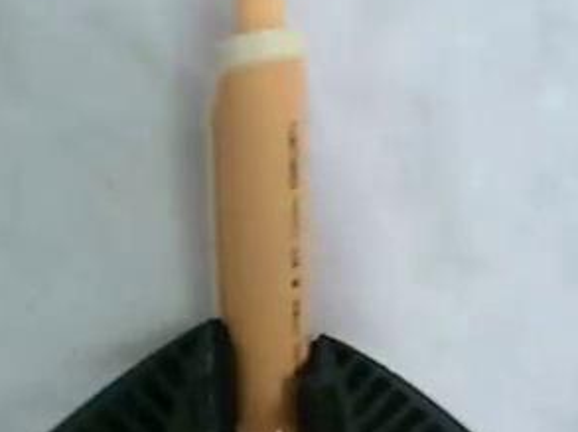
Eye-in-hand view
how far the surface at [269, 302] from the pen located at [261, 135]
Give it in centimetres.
2.3
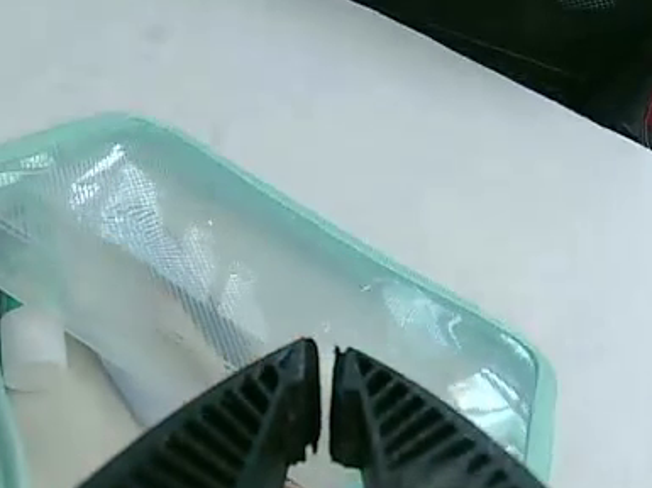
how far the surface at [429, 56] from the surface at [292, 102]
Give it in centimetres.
10.7
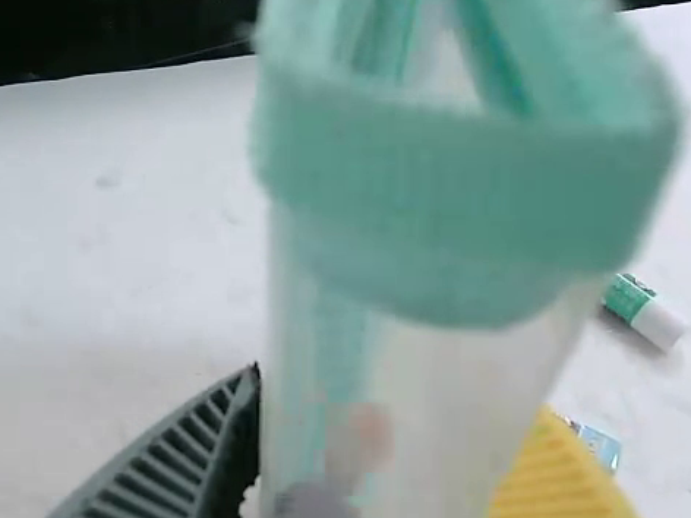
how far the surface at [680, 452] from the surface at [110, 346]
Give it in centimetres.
24.5
